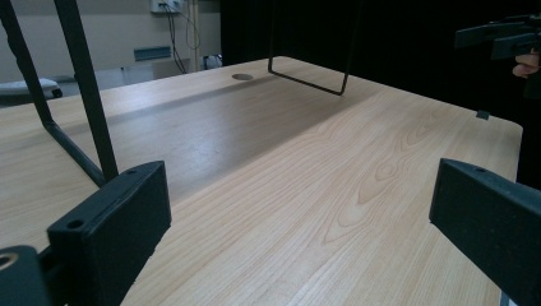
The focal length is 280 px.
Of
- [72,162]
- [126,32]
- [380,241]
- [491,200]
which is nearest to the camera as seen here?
[491,200]

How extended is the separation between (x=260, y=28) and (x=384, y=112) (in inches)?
43.74

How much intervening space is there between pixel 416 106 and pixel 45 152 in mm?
690

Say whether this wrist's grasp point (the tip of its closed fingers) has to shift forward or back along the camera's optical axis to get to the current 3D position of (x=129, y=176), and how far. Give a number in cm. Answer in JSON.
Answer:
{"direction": "back", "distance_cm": 3.2}

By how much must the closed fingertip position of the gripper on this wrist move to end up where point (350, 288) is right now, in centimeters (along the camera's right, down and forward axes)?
(5.6, 10.4, 11.4)

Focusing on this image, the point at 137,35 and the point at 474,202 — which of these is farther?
the point at 137,35

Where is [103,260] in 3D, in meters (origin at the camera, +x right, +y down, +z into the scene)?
(-0.037, 0.024, 0.061)

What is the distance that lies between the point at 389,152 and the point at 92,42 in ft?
5.169

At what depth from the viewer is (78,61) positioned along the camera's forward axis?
21.4cm

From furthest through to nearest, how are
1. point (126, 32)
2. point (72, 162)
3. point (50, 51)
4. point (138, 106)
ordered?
point (126, 32) > point (50, 51) > point (138, 106) > point (72, 162)

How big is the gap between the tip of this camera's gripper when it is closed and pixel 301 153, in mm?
298

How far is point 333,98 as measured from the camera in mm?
625

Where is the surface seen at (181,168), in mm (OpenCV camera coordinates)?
(-112, 19, 351)

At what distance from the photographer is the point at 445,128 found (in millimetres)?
535

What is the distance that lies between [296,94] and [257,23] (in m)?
1.031

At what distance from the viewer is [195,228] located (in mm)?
268

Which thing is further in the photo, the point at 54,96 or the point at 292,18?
the point at 54,96

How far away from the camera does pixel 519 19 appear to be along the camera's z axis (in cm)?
51.3

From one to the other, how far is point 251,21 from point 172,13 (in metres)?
0.487

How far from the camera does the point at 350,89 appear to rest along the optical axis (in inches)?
27.45

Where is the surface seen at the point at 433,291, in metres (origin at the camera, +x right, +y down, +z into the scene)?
(0.137, 0.116, 0.232)

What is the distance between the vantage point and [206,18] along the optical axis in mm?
1741

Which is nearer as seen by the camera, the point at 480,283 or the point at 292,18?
the point at 480,283

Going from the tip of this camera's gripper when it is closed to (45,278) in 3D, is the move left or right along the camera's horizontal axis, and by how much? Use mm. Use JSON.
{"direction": "left", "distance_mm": 51}

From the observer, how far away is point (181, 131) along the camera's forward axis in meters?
0.435

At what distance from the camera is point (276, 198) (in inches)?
12.52

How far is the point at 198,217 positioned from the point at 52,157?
0.718 feet
